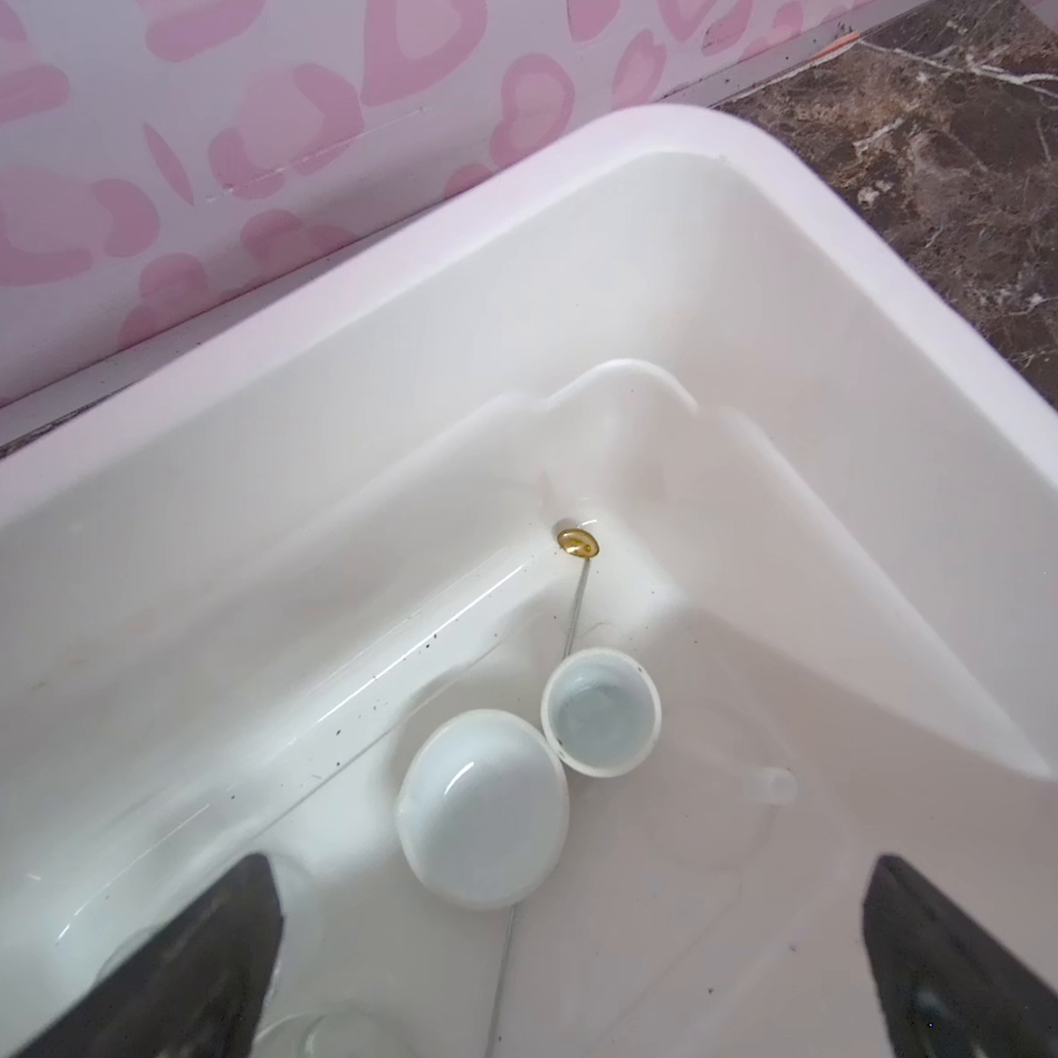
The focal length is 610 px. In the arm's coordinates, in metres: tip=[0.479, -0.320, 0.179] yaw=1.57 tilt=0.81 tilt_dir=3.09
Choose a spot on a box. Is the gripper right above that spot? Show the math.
Box: at (938, 316)
Going straight down, the gripper lands at: (537, 823)
Gap right in the picture: about 0.080 m
Gap up in the picture: about 0.101 m
Picture right, in the arm's axes = (cos(yaw), sin(yaw)) = (cos(1.57), sin(1.57)) = (0.001, 1.000)
Picture up, in the arm's axes = (-sin(yaw), cos(yaw)) = (-1.000, 0.001)
Move = gap right * picture right + gap up * picture up = 0.080 * (0.001, 1.000) + 0.101 * (-1.000, 0.001) = (-0.101, 0.080) m
Target = tip + move = (0.479, -0.320) + (-0.101, 0.080) = (0.378, -0.240) m
Length of the move = sqrt((-0.101)^2 + 0.080^2) = 0.129 m
Lined up (within 0.02 m)? 0.129 >= 0.02, so no
